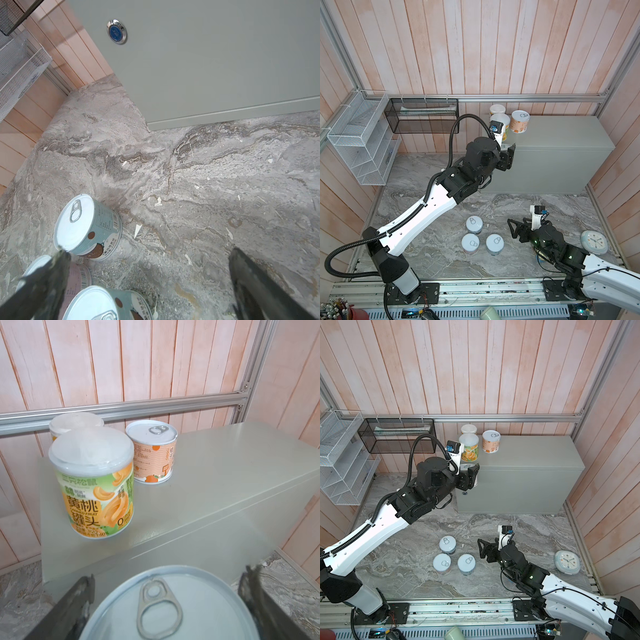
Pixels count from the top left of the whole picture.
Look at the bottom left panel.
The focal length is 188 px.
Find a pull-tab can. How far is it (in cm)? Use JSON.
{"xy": [162, 606], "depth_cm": 9.0}
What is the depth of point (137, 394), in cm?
48.8
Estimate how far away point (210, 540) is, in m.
0.28
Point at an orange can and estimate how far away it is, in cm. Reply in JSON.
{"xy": [152, 453], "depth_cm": 24.7}
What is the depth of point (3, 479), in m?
0.43
